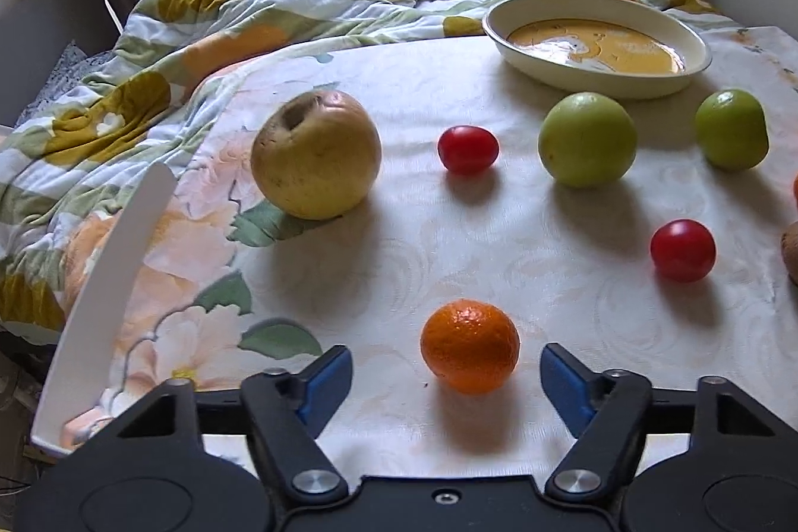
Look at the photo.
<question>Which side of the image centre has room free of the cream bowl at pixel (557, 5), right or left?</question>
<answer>left</answer>
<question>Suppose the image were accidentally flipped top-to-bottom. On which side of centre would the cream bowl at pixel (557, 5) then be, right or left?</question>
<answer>right</answer>
